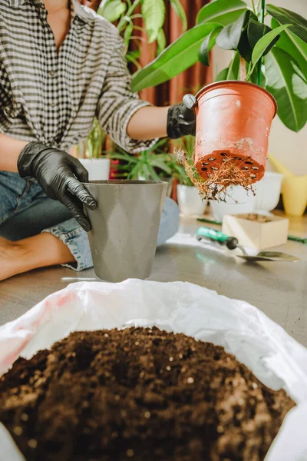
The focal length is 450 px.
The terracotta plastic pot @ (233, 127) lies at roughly 800 mm from the camera.
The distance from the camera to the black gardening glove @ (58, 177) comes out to 997 mm.
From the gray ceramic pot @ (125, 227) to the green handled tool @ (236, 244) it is 488 mm.
